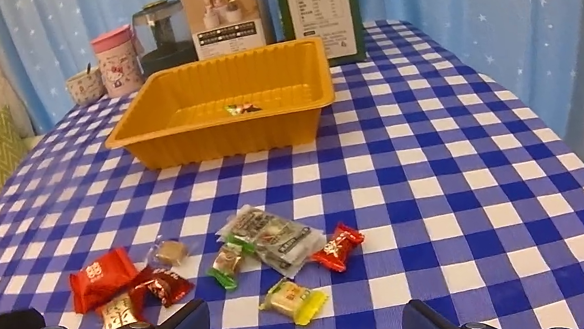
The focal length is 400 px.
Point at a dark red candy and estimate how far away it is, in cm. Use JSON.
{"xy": [163, 287], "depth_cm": 29.8}
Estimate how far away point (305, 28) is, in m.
0.575
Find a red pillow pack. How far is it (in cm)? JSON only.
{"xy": [100, 277], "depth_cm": 30.6}
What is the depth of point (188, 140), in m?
0.429
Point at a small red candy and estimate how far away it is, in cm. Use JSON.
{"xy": [337, 249], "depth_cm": 29.6}
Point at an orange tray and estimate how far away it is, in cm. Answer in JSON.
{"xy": [171, 153], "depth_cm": 44.6}
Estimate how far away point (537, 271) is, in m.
0.258
